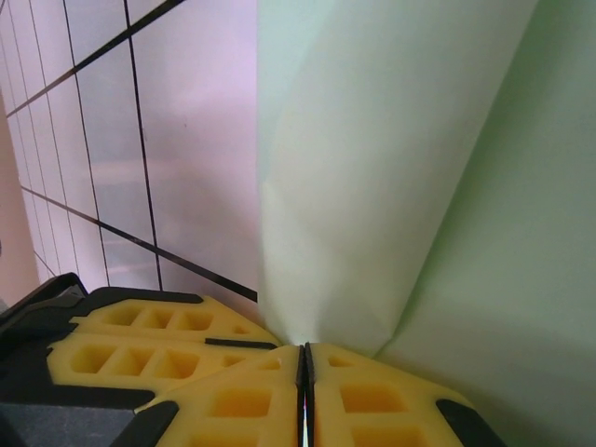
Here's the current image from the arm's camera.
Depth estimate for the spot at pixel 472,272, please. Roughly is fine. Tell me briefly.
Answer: 7 cm.
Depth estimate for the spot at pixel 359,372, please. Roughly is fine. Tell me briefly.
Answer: 7 cm.
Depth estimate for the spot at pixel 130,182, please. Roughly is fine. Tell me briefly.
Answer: 19 cm.
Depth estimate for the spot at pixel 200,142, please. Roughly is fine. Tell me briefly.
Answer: 13 cm.
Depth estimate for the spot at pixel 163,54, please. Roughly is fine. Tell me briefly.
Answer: 14 cm.
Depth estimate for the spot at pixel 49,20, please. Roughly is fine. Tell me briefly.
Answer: 26 cm.
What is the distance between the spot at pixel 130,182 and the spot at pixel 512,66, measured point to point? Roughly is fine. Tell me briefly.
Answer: Around 18 cm.
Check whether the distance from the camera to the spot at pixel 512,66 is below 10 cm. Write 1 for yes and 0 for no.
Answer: 1
